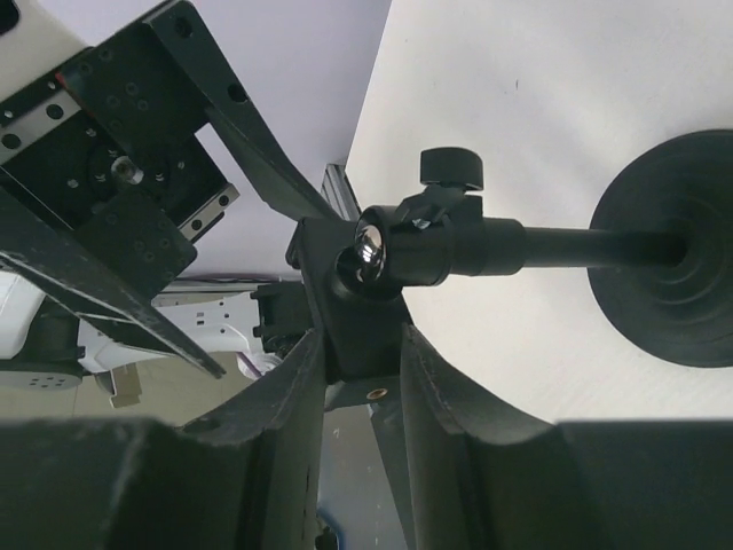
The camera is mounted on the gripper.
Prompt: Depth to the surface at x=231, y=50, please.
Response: approximately 599 millimeters

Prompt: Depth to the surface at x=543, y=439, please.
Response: approximately 40 millimeters

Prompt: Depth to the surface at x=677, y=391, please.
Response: approximately 228 millimeters

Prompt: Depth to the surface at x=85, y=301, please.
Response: approximately 176 millimeters

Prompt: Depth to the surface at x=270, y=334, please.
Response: approximately 516 millimeters

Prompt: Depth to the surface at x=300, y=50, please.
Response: approximately 623 millimeters

